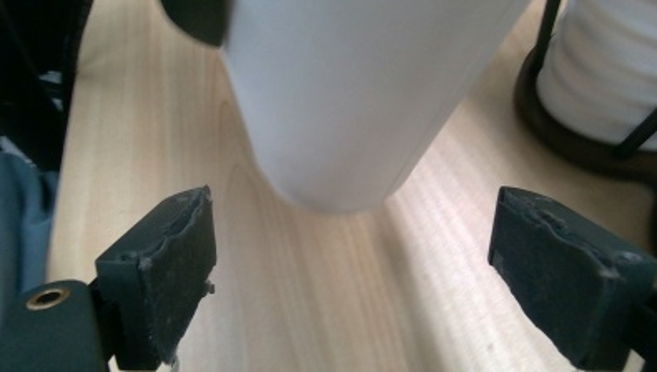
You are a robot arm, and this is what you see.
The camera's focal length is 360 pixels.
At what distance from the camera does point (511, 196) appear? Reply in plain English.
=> From where the picture was taken, point (511, 196) is about 88mm away.
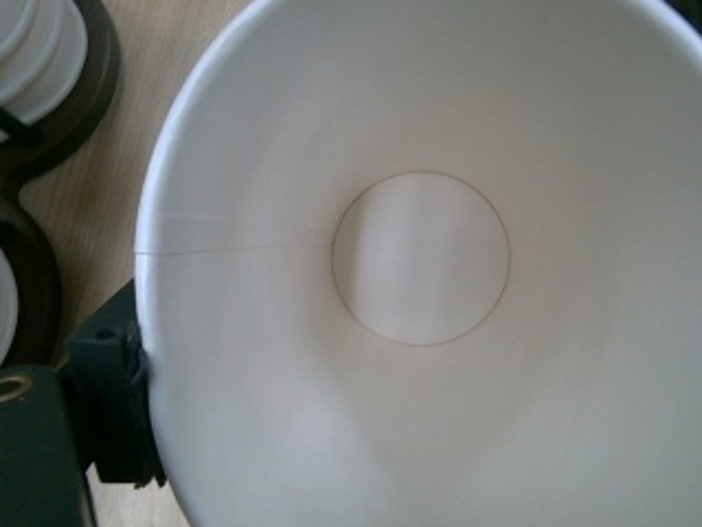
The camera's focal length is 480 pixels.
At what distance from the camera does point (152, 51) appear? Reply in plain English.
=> From where the picture was taken, point (152, 51) is about 200mm away.
